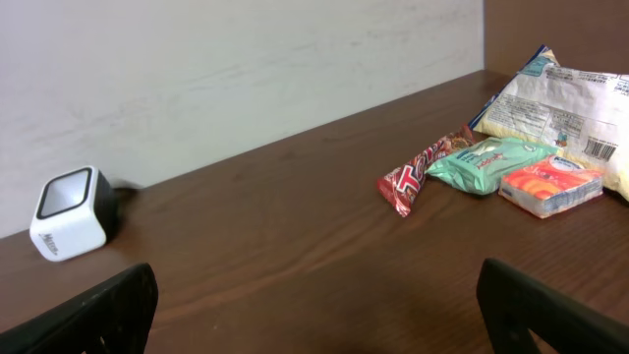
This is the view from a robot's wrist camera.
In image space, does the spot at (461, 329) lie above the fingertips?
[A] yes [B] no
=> B
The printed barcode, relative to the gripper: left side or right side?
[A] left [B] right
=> B
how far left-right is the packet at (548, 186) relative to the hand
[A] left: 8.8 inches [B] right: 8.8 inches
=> B
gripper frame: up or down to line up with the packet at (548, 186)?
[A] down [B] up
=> A
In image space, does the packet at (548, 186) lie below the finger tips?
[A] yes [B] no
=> B
